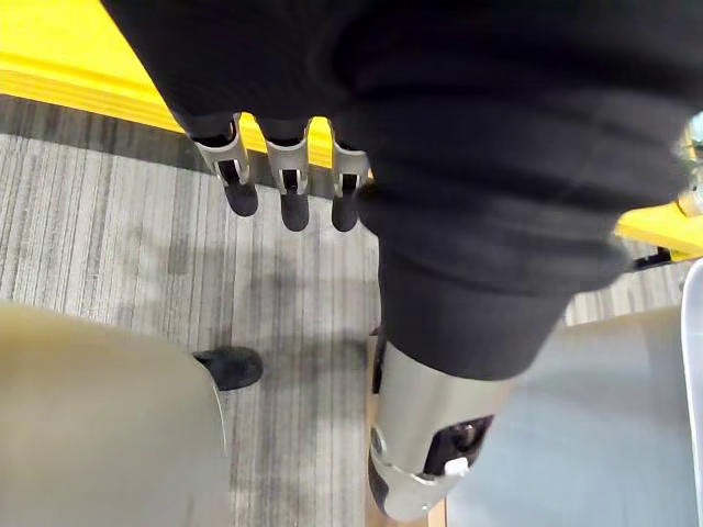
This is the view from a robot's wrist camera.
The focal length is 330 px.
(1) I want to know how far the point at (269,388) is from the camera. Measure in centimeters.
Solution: 58.7 cm
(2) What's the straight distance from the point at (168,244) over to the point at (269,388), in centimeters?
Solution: 30.2 cm
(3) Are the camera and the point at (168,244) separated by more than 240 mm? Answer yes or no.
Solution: yes
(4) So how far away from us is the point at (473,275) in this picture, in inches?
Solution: 2.4 in
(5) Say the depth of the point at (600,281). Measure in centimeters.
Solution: 6.5 cm
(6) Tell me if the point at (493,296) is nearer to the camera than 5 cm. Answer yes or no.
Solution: no
